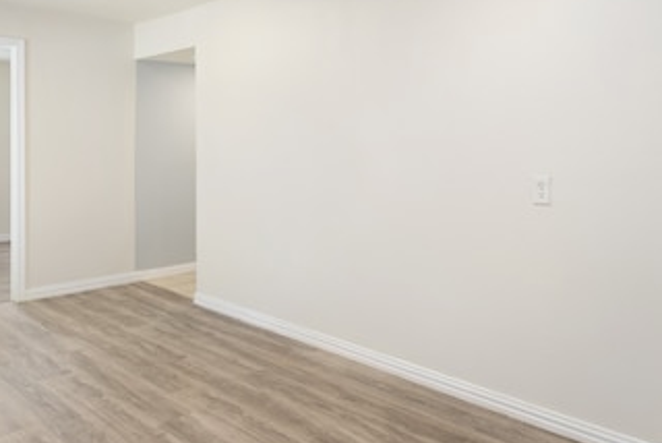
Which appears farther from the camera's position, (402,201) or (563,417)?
(402,201)

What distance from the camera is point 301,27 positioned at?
4.07 metres

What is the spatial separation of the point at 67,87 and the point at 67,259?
1.60 metres

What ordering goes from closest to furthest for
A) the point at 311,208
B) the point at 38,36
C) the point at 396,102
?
the point at 396,102, the point at 311,208, the point at 38,36

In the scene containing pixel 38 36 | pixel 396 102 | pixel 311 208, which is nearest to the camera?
pixel 396 102

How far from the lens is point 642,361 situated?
2.60 m

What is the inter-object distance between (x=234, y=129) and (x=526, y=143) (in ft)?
8.60

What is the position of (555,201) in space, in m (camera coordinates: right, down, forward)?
(1.09, -0.11, 2.81)

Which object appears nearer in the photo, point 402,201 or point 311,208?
point 402,201

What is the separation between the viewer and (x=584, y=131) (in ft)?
8.75

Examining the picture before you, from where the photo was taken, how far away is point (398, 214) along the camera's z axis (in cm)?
357

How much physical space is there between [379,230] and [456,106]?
0.95 m

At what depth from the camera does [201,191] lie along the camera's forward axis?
17.2 ft

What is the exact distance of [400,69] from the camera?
3.43 metres

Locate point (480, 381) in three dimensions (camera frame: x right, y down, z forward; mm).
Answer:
(805, 831, 3235)

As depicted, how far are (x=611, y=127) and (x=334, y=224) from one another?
1.94m

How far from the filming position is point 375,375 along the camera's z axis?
368cm

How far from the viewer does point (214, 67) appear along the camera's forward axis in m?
4.90

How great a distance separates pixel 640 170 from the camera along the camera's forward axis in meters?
2.51

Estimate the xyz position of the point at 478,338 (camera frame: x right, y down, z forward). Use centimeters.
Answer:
(80, 60, 322)

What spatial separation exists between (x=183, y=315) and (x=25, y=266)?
161 cm

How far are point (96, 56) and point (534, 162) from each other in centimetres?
447

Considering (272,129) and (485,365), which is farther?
(272,129)
